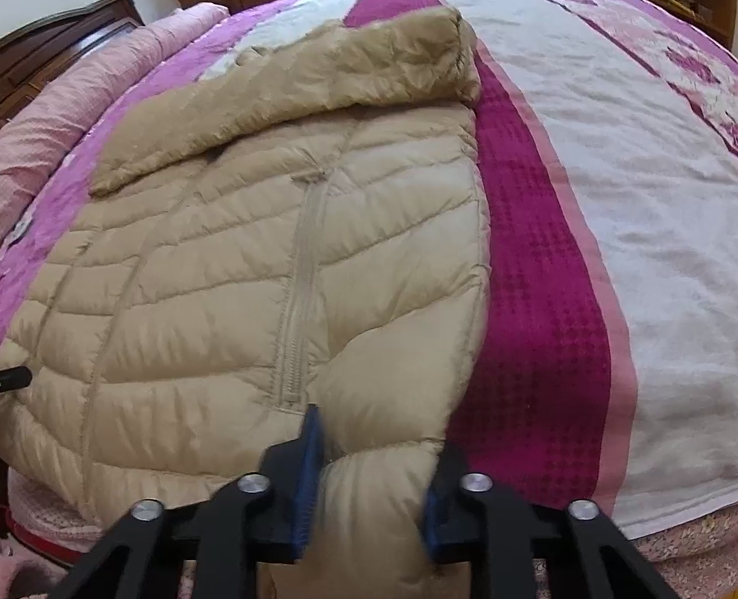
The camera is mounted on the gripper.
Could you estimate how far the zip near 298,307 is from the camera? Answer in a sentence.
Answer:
Along the camera's viewing axis, the zip near 298,307 is 5.8 inches out.
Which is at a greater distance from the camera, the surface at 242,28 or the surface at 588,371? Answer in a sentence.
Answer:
Comparing the surface at 588,371 and the surface at 242,28, the more distant object is the surface at 242,28.
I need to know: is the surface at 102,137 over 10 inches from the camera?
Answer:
Yes
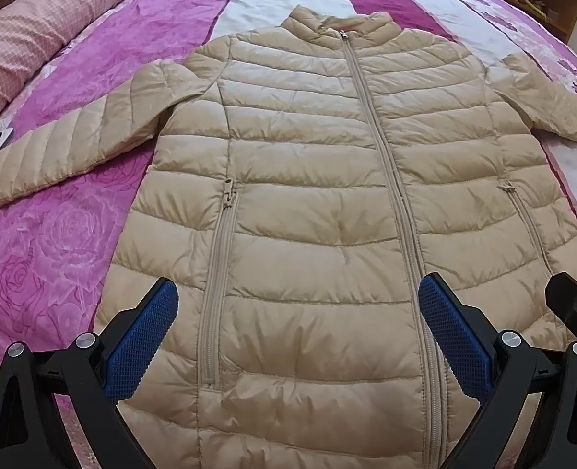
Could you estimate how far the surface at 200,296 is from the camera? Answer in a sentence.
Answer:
Along the camera's viewing axis, the surface at 200,296 is 7.0 inches out.
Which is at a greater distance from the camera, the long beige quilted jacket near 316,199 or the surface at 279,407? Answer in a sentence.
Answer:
Comparing the surface at 279,407 and the long beige quilted jacket near 316,199, the more distant object is the long beige quilted jacket near 316,199.
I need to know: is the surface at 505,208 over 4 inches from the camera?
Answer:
Yes
